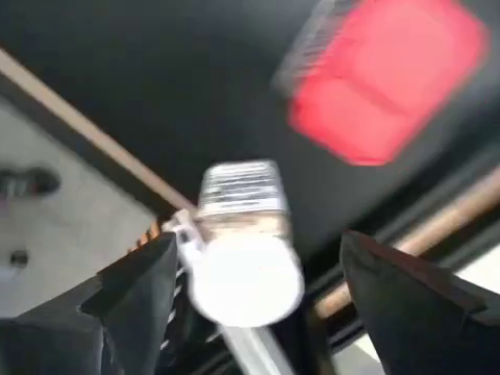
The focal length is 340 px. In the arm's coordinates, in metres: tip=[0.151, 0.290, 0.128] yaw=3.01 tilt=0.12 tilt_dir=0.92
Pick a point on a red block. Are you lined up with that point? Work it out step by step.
Red block: at (382, 77)
Going straight down, the gripper lands at: (257, 129)
Error right in the image ≈ 0.046 m
Error up in the image ≈ 0.046 m
Image right, in the arm's axes = (cos(yaw), sin(yaw)) = (cos(3.01), sin(3.01)) = (-0.991, 0.131)
Image up, in the arm's axes = (-sin(yaw), cos(yaw)) = (-0.131, -0.991)
Move = error right * image right + error up * image up = 0.046 * (-0.991, 0.131) + 0.046 * (-0.131, -0.991) = (-0.052, -0.040) m
Target = tip + move = (0.151, 0.290) + (-0.052, -0.040) = (0.099, 0.250) m
Length of the move = sqrt((-0.052)^2 + (-0.040)^2) = 0.066 m
Lined up (within 0.02 m)? 0.066 >= 0.02, so no
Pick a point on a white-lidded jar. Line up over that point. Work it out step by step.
White-lidded jar: at (242, 261)
Going straight down, the gripper lands at: (257, 129)
Error right in the image ≈ -0.006 m
Error up in the image ≈ -0.028 m
Image right, in the arm's axes = (cos(yaw), sin(yaw)) = (cos(3.01), sin(3.01)) = (-0.991, 0.131)
Image up, in the arm's axes = (-sin(yaw), cos(yaw)) = (-0.131, -0.991)
Move = error right * image right + error up * image up = -0.006 * (-0.991, 0.131) + (-0.028) * (-0.131, -0.991) = (0.010, 0.027) m
Target = tip + move = (0.151, 0.290) + (0.010, 0.027) = (0.161, 0.317) m
Length of the move = sqrt(0.010^2 + 0.027^2) = 0.029 m
Lined up before the move (within 0.02 m)? 0.029 >= 0.02, so no
